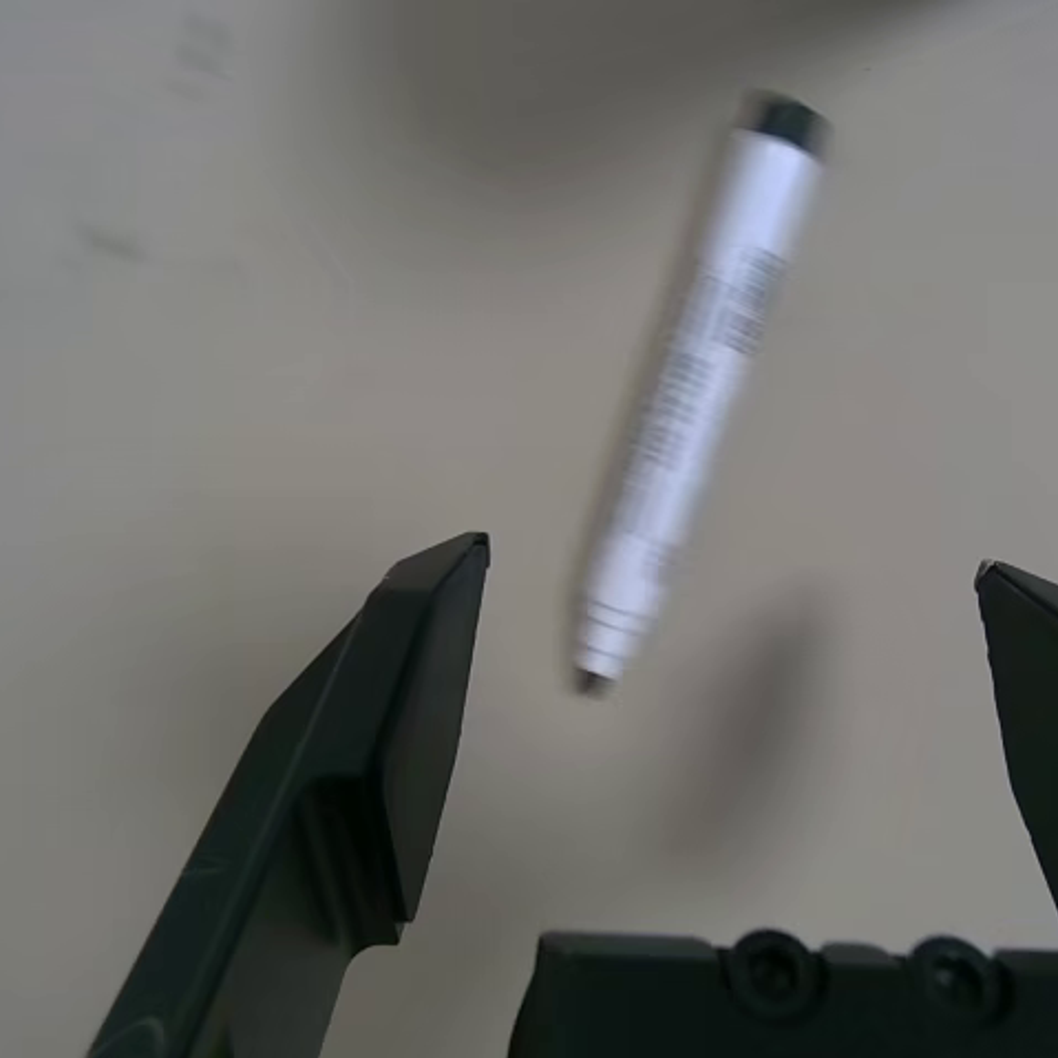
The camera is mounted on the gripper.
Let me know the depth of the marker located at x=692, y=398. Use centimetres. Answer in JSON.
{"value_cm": 16.5}

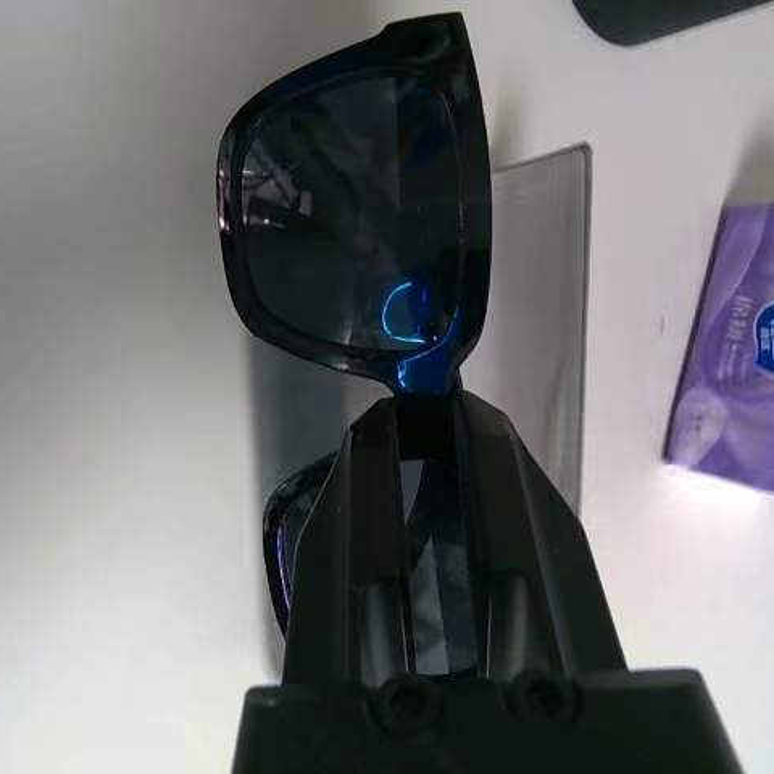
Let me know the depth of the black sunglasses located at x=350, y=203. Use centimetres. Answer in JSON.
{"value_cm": 11.8}

